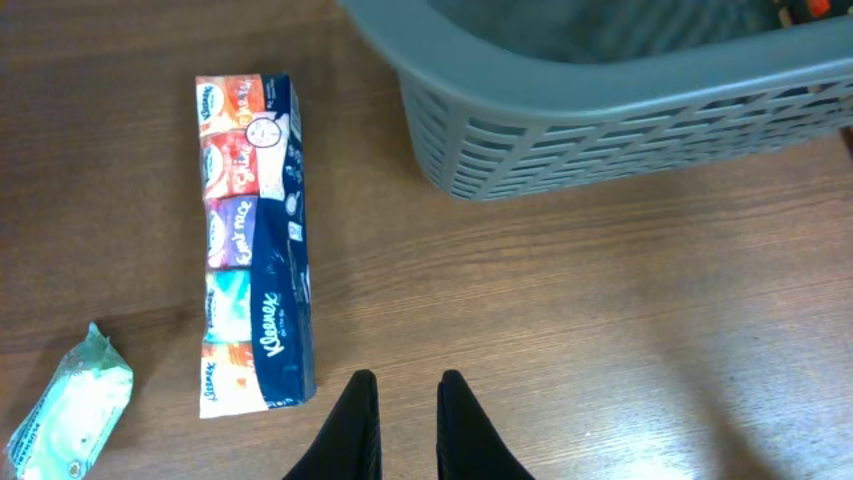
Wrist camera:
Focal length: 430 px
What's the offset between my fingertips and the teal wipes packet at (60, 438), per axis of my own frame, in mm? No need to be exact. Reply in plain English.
Approximately 268 mm to the left, 196 mm down and 147 mm forward.
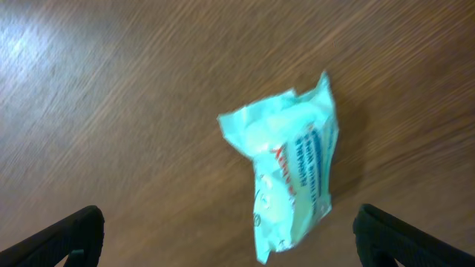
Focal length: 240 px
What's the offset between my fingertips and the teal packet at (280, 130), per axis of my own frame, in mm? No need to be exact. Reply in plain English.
Approximately 25 mm to the right, 14 mm up and 52 mm forward.
